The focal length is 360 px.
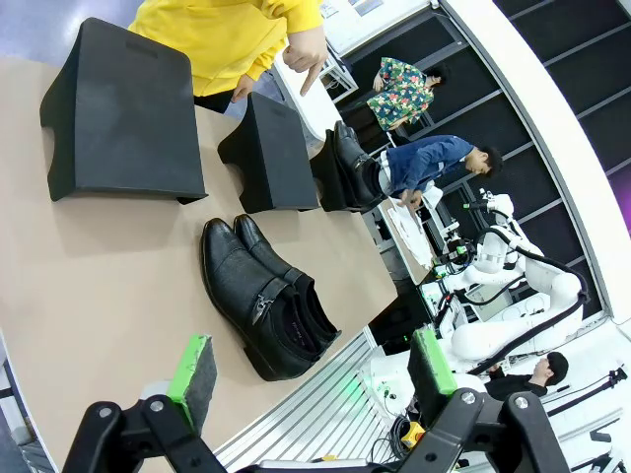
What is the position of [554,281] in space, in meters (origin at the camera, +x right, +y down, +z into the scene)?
(0.707, 0.116, 0.887)

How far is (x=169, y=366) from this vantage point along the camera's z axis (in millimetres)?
392

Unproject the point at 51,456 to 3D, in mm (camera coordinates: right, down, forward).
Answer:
(-243, 198, 220)

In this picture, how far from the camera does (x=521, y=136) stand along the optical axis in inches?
169.74

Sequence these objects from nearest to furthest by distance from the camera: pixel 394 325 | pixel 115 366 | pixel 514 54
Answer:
1. pixel 115 366
2. pixel 394 325
3. pixel 514 54

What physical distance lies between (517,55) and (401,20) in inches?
78.84

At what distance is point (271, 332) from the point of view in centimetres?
48.0

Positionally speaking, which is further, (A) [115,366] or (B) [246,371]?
(B) [246,371]

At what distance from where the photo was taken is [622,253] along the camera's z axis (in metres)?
3.45

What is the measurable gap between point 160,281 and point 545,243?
5.13 meters

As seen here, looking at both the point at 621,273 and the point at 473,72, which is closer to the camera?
the point at 621,273

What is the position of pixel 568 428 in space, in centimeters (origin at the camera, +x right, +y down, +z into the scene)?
(233.7, 171.7, 237.5)

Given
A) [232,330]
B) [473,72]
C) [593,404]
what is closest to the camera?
[232,330]

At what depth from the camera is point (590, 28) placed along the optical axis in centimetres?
331.1

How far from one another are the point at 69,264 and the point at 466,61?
567.8cm

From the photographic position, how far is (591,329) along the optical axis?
3.74 m

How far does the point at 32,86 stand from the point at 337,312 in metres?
0.75

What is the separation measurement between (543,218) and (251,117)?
191.82 inches

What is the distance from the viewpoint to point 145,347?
377 millimetres

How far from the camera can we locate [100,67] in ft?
1.15

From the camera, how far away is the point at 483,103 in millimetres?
4548

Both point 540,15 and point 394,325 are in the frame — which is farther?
point 540,15

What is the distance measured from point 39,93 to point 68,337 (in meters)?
0.34
